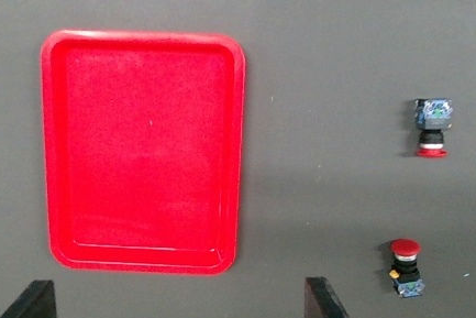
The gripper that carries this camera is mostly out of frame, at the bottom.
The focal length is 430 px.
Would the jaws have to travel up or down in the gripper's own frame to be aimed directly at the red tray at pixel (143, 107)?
up
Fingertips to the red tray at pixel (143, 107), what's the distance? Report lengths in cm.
approx. 44.6 cm
